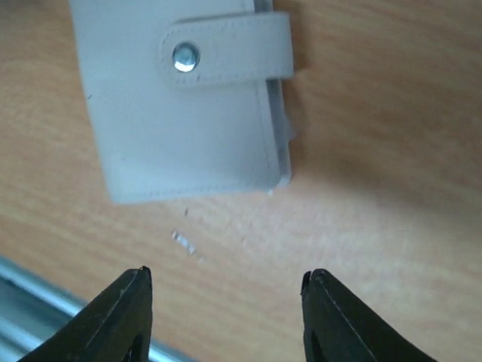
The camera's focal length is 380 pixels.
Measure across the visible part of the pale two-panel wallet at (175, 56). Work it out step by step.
Real size ≈ 8.1 cm
Edges: (80, 66), (291, 46)
Size in pixels = sqrt((291 - 80)^2 + (66 - 46)^2) = 212 px
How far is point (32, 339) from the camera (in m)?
0.213
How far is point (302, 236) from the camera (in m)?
0.155
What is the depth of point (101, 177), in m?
0.177
